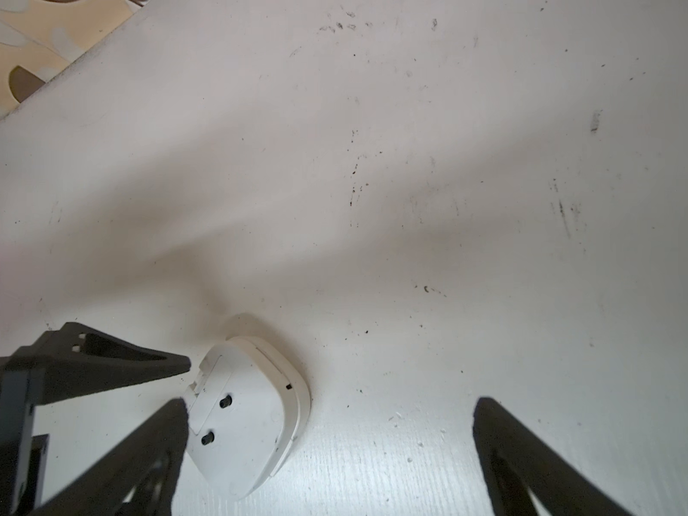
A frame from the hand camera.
Q: Camera distance of the point at (613, 129) in inches?
A: 7.7
Q: Quick one: depth of the point at (489, 490) in inches?
A: 3.6
Q: Which is at a greater distance from the camera, the point at (245, 142) or the point at (586, 75)?
A: point at (245, 142)
